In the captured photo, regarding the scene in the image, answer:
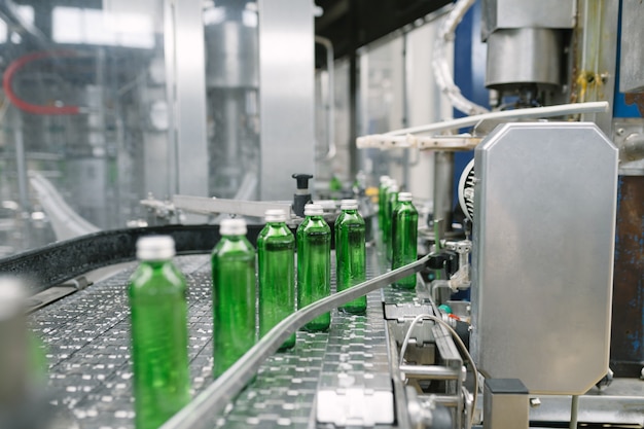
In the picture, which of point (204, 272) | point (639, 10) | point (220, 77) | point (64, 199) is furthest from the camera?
point (64, 199)

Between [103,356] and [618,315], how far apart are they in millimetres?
1320

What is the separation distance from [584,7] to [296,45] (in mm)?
1680

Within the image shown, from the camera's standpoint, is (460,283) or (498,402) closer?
(498,402)

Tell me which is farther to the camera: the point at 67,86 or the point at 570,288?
the point at 67,86

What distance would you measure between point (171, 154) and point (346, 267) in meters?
1.96

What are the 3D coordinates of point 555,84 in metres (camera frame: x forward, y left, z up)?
(1.62, -0.73, 0.41)

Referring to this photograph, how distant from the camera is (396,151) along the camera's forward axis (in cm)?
481

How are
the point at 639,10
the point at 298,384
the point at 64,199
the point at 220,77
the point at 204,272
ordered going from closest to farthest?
the point at 298,384
the point at 639,10
the point at 204,272
the point at 220,77
the point at 64,199

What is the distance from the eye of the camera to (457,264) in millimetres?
1521

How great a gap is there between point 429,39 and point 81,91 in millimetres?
2849

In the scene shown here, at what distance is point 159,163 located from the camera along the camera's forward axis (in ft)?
10.3

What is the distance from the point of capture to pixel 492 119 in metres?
1.38

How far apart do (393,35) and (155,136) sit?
247cm

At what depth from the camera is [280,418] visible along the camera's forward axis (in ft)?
2.46

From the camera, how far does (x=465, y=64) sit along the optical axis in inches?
122

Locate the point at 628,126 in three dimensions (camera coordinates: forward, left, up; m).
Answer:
(1.41, -0.83, 0.24)

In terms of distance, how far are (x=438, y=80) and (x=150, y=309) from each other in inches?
60.4

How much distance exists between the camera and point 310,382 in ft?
2.84

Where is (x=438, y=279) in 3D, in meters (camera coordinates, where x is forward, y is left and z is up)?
(1.66, -0.38, -0.21)

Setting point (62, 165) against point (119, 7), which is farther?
point (62, 165)

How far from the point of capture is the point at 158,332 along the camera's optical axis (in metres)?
0.67

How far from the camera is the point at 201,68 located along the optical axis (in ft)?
9.37
